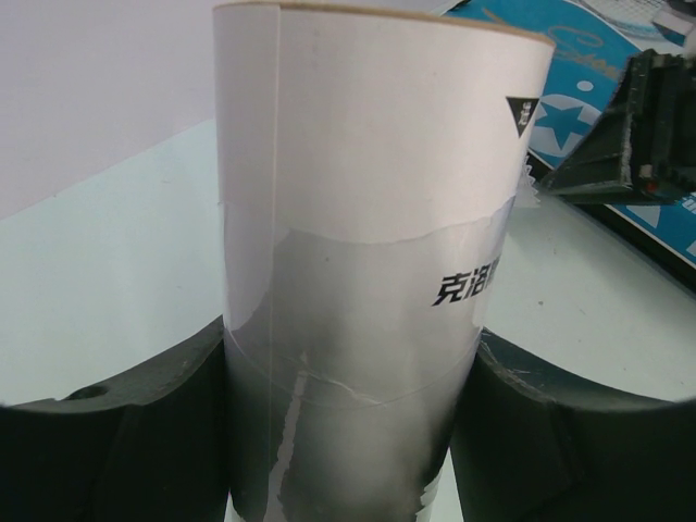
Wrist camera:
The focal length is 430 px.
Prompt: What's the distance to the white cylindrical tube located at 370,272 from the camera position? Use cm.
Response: Approx. 7 centimetres.

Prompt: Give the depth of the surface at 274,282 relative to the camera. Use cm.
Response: Approx. 8 centimetres.

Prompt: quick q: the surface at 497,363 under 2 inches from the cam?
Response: No.

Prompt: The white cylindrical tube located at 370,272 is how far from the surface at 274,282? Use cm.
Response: Approx. 2 centimetres.

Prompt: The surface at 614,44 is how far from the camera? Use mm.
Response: Approx. 525 millimetres.

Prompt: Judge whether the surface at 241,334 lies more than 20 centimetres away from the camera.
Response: No.

